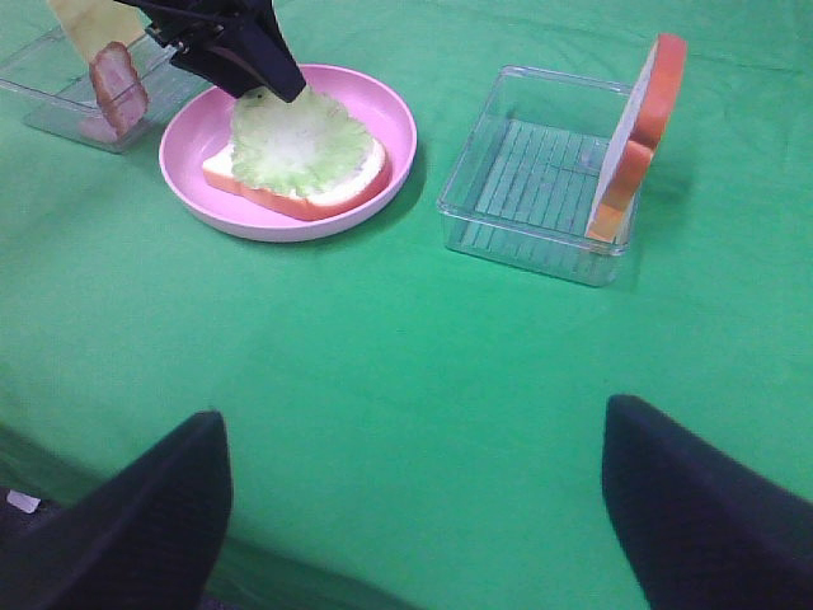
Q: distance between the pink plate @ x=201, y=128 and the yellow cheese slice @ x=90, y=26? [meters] About 0.168 m
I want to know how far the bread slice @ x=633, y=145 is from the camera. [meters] About 0.400 m
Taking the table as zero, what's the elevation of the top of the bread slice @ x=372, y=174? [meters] About 0.030 m
